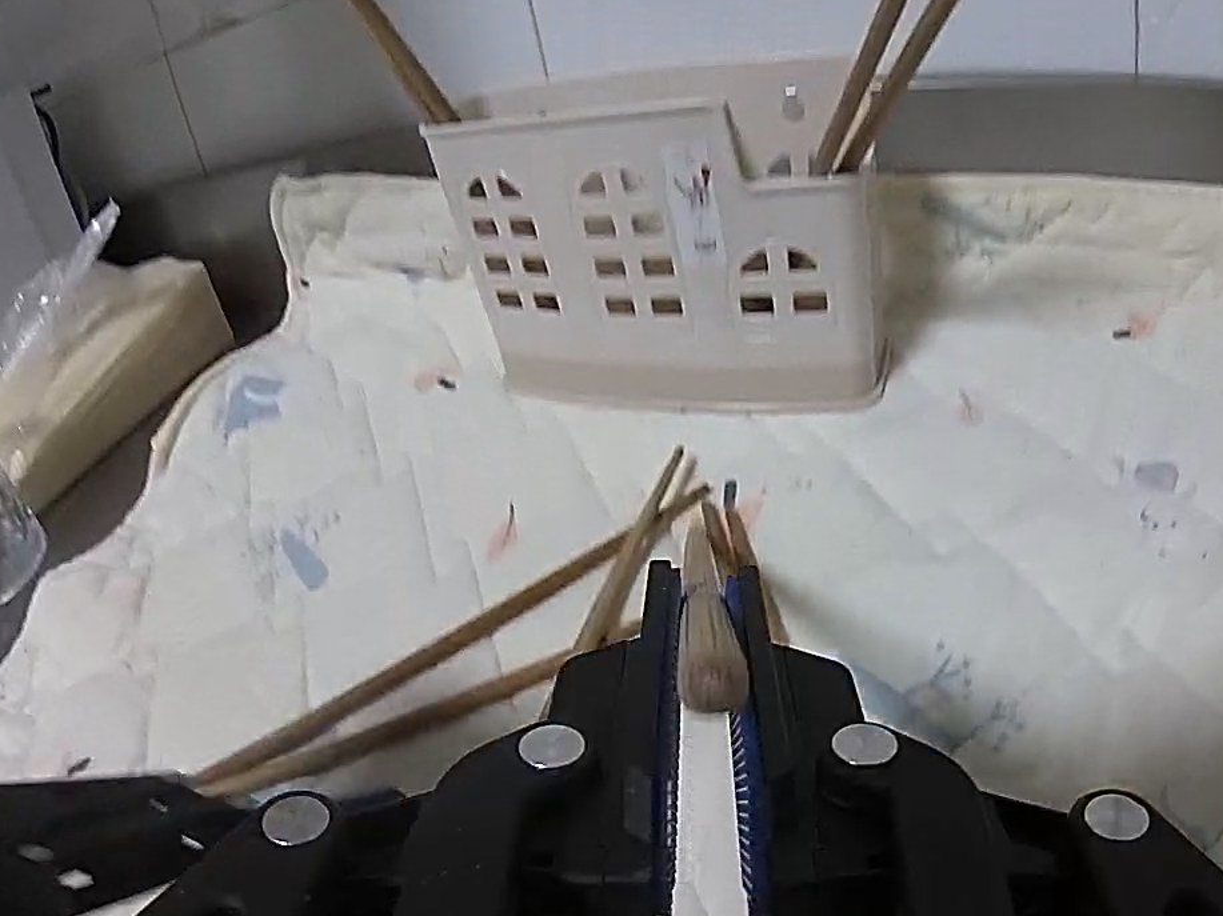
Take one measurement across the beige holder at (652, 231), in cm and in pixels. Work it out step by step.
True size ≈ 15.4 cm
Opposite edges: (635, 75), (672, 406)
Apparent size = √((672 − 635)² + (406 − 75)²) = 333 px
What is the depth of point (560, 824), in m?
0.07
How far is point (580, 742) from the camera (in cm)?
7.6
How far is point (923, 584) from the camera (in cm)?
26.7
